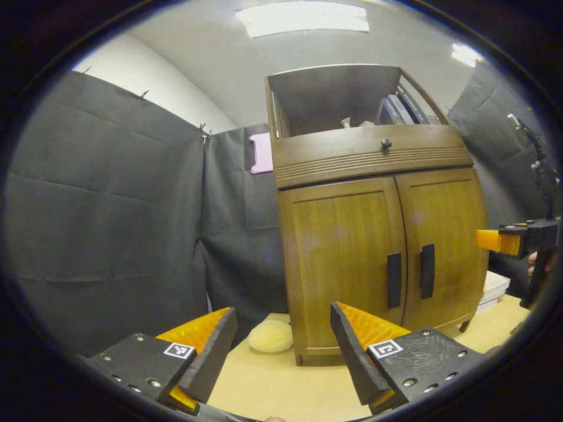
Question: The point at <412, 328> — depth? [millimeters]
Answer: 276 millimetres.

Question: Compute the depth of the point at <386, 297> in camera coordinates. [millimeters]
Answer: Maybe 311 millimetres.

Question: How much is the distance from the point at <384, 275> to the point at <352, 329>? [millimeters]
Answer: roughly 300 millimetres

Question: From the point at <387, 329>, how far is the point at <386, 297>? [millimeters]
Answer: Approximately 312 millimetres.

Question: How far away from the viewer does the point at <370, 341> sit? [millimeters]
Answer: About 67 millimetres from the camera.

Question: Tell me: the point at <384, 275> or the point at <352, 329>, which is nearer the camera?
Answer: I'd say the point at <352, 329>.

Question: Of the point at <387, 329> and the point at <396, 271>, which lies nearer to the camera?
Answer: The point at <387, 329> is nearer the lens.

